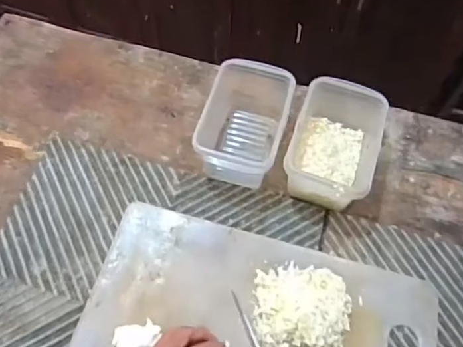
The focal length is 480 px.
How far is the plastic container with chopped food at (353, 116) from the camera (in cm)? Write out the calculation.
Edge pixels: (356, 83), (317, 204)
Actual size ≈ 16.7 cm
Size in pixels = √((356 - 317)² + (204 - 83)²) = 127 px
Depth = focal length × actual size / size in pixels = 480 × 16.7 / 127 = 63.1 cm
